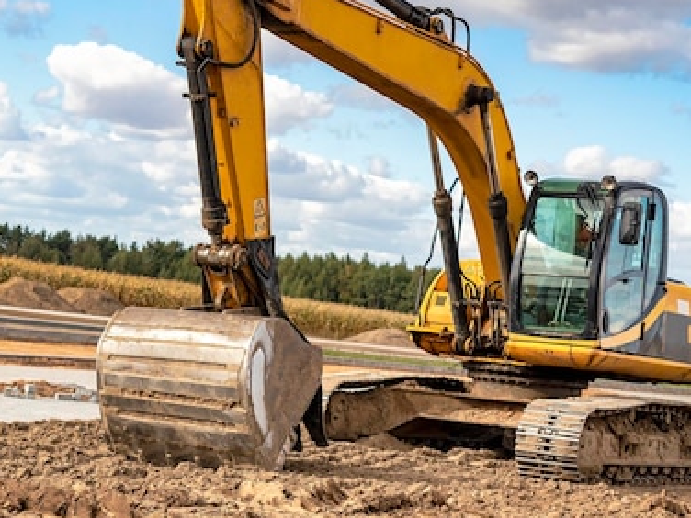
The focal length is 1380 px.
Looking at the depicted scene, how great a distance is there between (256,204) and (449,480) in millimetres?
3057

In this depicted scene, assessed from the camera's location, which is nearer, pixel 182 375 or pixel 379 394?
pixel 182 375

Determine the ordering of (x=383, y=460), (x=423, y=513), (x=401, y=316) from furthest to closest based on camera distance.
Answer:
(x=401, y=316), (x=383, y=460), (x=423, y=513)

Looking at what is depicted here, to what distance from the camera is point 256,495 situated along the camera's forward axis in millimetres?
10004

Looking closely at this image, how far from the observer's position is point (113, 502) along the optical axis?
350 inches

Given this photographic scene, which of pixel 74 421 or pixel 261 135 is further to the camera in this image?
pixel 74 421

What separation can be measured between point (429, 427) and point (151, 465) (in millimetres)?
4528

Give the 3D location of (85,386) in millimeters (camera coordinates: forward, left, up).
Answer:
(20411, 3824, -1876)

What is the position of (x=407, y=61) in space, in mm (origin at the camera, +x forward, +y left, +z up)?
(13118, -587, 1884)

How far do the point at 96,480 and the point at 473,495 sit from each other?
3100mm

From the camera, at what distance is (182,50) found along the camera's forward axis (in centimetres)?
1114

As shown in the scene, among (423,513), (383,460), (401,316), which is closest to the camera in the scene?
(423,513)

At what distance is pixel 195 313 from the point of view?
11.2 m

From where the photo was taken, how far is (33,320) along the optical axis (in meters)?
36.6

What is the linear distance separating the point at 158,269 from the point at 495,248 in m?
53.9

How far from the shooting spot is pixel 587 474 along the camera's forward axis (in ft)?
43.3

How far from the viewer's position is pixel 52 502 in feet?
28.8

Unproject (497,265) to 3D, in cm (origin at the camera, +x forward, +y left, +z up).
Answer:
(1456, -160, -7)

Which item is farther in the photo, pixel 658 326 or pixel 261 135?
pixel 658 326

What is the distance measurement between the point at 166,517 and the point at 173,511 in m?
0.27

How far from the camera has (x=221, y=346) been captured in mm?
10627

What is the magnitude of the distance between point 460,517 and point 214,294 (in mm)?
2811

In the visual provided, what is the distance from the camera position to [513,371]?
47.7ft
